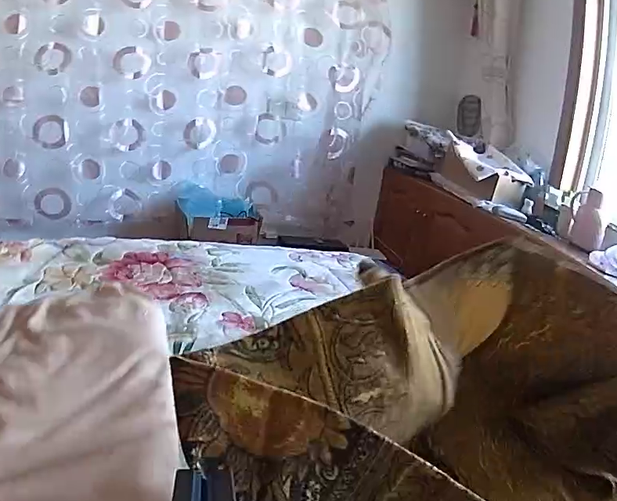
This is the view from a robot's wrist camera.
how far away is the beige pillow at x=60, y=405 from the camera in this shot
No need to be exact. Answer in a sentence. The camera is 26 cm from the beige pillow at x=60, y=405.
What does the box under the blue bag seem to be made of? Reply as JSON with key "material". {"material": "cardboard"}
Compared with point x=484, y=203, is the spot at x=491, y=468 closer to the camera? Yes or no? yes
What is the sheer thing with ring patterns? A curtain
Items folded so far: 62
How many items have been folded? So far, 62 items have been folded.
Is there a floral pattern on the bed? Yes, there is.
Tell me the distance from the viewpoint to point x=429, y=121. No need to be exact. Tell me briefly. Close to 239 cm.
